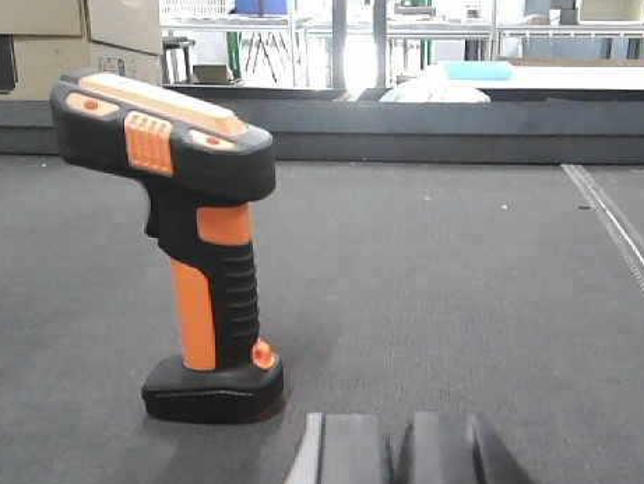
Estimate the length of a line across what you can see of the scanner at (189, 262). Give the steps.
True span ≈ 18.0 cm
Endpoints: (153, 85), (222, 422)
Apparent span = sqrt((222 - 153)^2 + (422 - 85)^2) = 344 px
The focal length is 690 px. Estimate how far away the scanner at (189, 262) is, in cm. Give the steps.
Distance = focal length * true span / apparent span = 690 * 18.0 / 344 = 36.1 cm
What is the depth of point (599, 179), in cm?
86.5
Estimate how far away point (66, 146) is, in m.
0.323
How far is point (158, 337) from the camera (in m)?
0.476
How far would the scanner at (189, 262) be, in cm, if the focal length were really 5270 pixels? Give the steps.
Distance = focal length * true span / apparent span = 5270 * 18.0 / 344 = 275.8 cm
